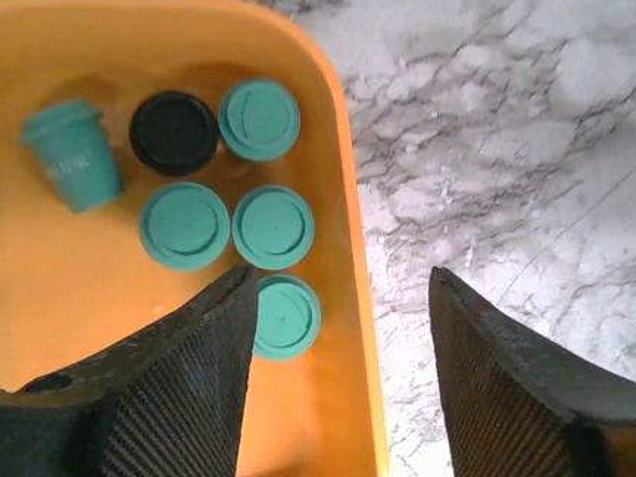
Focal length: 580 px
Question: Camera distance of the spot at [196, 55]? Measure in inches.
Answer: 10.1 inches.

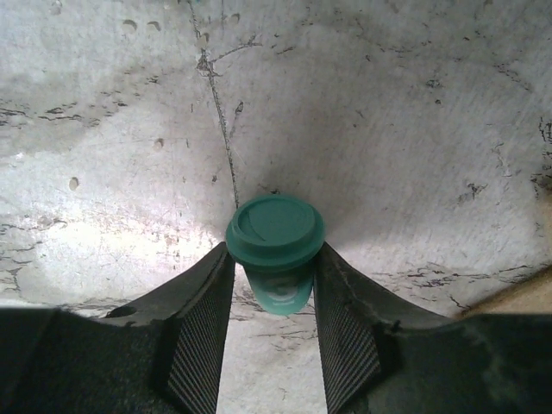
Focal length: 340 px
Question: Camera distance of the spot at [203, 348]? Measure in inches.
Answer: 3.5 inches.

